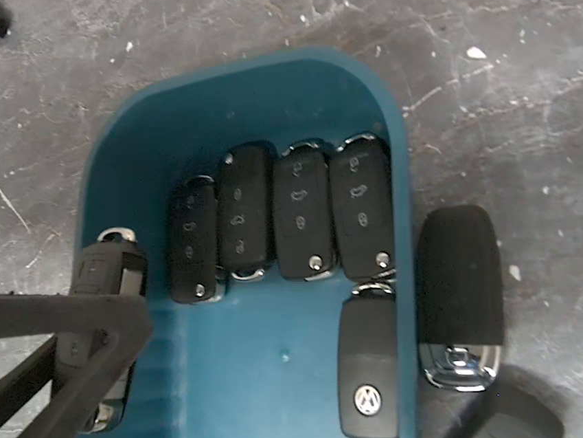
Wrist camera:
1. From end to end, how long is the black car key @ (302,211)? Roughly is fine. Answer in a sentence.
Based on the photo, the length of the black car key @ (302,211) is estimated at 7 cm.
